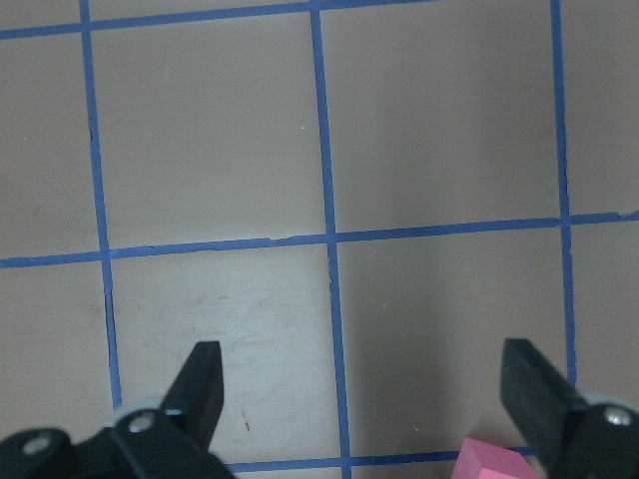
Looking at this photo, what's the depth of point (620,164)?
471 millimetres

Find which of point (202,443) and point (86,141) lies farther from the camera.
point (86,141)

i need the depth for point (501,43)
468 millimetres

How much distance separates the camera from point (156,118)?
478 millimetres

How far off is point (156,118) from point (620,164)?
474 millimetres

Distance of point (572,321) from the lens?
479 millimetres

